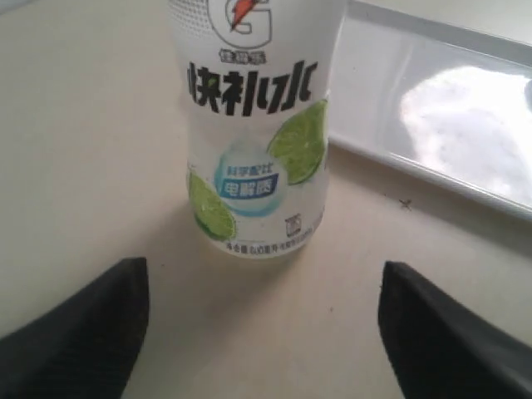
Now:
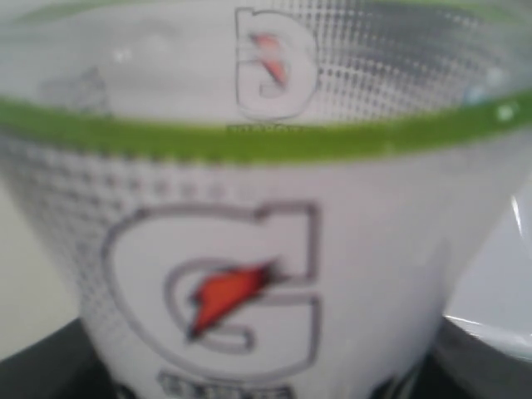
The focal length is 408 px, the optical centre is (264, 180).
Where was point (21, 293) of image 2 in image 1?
[138, 104]
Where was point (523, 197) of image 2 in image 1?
out of view
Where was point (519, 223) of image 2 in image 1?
out of view
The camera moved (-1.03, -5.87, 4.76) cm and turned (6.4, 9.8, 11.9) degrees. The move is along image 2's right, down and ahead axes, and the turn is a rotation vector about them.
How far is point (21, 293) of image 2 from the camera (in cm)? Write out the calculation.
Match in image 1: (138, 104)
Lens distortion: small
Without the rotation = (138, 104) rotated by (-6.4, -9.8, -11.9) degrees = (49, 183)
Parallax in y = 183 − 293 = -110 px
Pixels from centre = 183 − 180 = 3 px
Depth = (focal length × move down − pixels from centre × move ahead) ÷ parallax = (408 × (-5.87) − 3 × 4.76) ÷ (-110) = (-2394.96 − 14.28) ÷ (-110) = -2409.24 ÷ (-110) = 21.9 cm
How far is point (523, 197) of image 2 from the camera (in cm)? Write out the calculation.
Match in image 1: out of view, so can't triangulate
Depth by eye ≈ 26.7 cm
